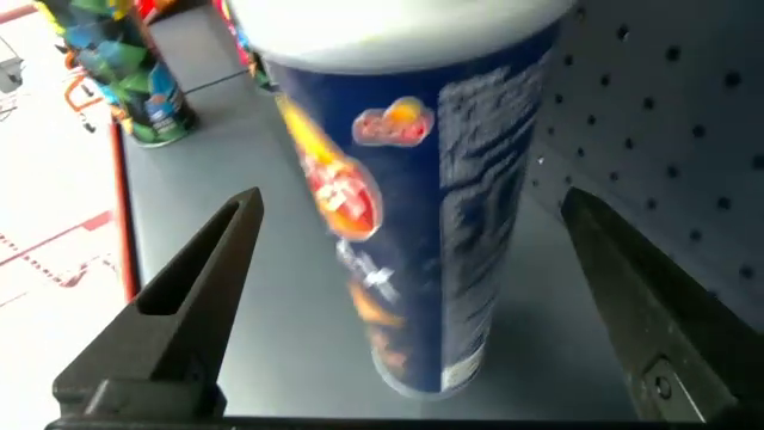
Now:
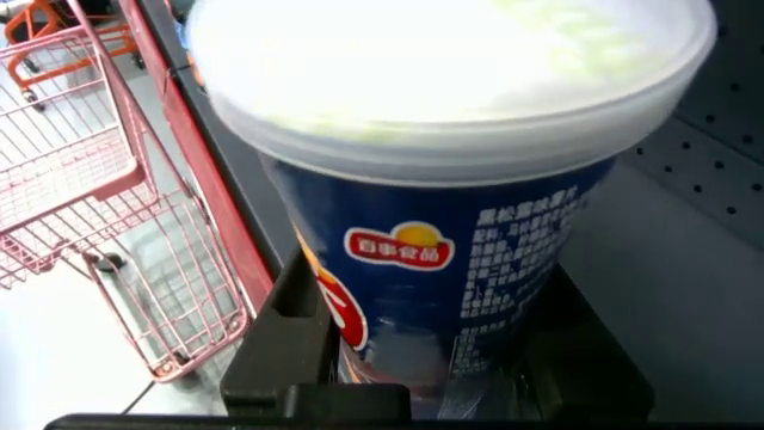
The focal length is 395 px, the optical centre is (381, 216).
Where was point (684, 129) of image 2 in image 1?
[590, 186]
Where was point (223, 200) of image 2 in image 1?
[121, 257]
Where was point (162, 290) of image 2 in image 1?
hidden
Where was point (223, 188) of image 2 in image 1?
[124, 244]
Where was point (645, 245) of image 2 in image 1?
[533, 322]
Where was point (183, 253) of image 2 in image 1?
hidden
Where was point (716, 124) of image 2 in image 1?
[617, 185]
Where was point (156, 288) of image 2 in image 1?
hidden
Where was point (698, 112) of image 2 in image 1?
[600, 169]
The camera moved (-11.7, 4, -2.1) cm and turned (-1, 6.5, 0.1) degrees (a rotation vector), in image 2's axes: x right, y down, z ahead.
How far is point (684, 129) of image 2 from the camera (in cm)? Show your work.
Match in image 1: (590, 186)
Lens distortion: small
Without the rotation = (590, 186) rotated by (1, -6.5, -0.1) degrees = (536, 180)
Shift in x = 536 - 684 = -148 px
Pixels from centre = 536 - 381 = 155 px
Depth = (focal length * move right - pixels from centre * move ahead) / shift = (395 * (-11.7) - 155 * (-2.1)) / (-148) = (-4621.5 - (-325.5)) / (-148) = -4296 / (-148) = 29.0 cm
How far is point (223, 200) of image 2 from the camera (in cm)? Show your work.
Match in image 1: (121, 257)
Lens distortion: small
Without the rotation = (121, 257) rotated by (1, -6.5, -0.1) degrees = (52, 254)
Shift in x = 52 - 223 = -171 px
Pixels from centre = 52 - 381 = -329 px
Depth = (focal length * move right - pixels from centre * move ahead) / shift = (395 * (-11.7) - (-329) * (-2.1)) / (-171) = (-4621.5 - 690.9) / (-171) = -5312.4 / (-171) = 31.1 cm
